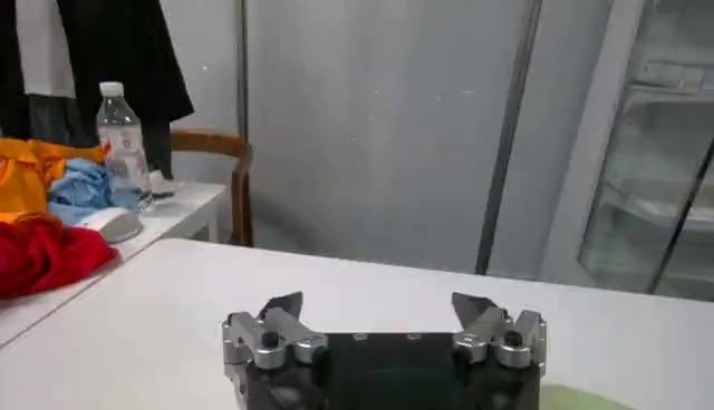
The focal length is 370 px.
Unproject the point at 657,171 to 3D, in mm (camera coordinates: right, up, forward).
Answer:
(905, 117, 1103)

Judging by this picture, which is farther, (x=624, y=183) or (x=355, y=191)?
(x=355, y=191)

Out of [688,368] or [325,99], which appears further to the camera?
[325,99]

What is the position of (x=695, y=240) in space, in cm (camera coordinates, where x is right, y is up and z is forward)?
(134.3, -12.1, 145.5)

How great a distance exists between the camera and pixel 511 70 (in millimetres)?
1607

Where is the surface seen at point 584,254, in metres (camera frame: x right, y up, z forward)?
(0.898, -0.179, 1.454)

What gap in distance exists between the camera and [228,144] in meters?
1.555

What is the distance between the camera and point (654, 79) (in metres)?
1.169

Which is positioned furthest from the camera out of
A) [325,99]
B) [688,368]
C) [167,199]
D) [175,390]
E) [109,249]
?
[325,99]

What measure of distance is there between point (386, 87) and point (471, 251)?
36.15 inches

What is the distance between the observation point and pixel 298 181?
73.21 inches

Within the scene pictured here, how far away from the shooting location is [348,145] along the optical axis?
1.773 meters

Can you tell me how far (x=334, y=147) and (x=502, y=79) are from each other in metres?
0.820

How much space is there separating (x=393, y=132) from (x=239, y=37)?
2.683 ft

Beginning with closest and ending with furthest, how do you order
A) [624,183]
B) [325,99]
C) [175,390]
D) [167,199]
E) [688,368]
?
1. [175,390]
2. [688,368]
3. [167,199]
4. [624,183]
5. [325,99]

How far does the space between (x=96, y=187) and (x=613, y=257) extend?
58.89 inches

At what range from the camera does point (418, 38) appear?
1.598 m

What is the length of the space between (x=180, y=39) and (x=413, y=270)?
169.9 centimetres

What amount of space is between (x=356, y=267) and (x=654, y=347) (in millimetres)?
383

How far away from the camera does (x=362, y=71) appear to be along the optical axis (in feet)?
5.451

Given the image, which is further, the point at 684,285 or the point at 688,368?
the point at 684,285

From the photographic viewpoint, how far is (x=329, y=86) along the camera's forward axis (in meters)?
1.694

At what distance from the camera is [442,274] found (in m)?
0.559
